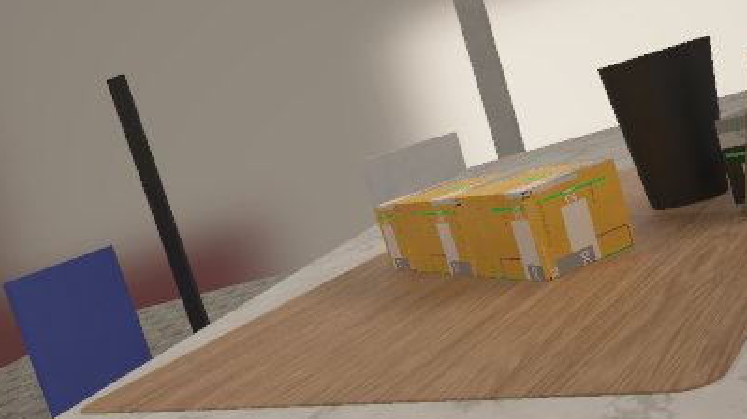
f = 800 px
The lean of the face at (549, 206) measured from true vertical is 0°.
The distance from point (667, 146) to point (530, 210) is 15 cm.
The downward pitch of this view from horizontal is 5°.
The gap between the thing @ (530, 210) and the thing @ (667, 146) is 7 cm.
